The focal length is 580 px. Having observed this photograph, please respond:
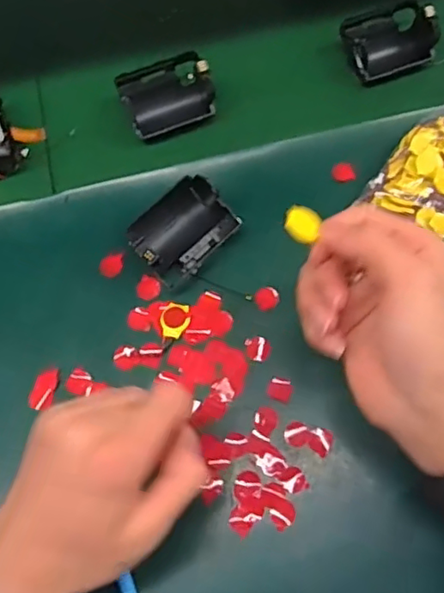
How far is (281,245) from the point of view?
412 millimetres

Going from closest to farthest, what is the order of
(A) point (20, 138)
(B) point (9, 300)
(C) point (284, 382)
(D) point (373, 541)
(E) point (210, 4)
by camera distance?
(D) point (373, 541) < (C) point (284, 382) < (B) point (9, 300) < (A) point (20, 138) < (E) point (210, 4)

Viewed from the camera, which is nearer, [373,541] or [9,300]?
[373,541]

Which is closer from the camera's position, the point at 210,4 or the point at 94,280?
the point at 94,280

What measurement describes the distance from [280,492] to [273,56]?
36.0 cm

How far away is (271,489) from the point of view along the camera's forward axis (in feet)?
1.20

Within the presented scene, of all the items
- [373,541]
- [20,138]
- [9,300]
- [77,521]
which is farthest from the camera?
[20,138]

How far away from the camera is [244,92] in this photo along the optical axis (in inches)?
19.60

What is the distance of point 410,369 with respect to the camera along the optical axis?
285mm

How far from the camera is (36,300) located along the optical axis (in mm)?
425

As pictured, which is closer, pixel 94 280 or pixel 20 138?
pixel 94 280

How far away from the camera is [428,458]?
0.982 feet

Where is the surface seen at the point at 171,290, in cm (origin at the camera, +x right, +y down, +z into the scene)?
(-3.5, -0.5, 41.8)

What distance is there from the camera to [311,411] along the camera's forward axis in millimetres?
380

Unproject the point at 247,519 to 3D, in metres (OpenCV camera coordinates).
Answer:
(0.016, 0.137, 0.360)

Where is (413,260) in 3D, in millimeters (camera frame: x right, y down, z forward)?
(95, -18, 285)

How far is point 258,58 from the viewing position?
0.51 metres

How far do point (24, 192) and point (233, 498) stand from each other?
28.5cm

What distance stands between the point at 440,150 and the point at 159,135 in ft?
0.71

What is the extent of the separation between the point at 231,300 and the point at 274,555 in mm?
168

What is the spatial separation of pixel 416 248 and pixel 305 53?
0.27 meters

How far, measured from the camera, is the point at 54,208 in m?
0.44

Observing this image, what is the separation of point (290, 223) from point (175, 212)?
13.6 centimetres
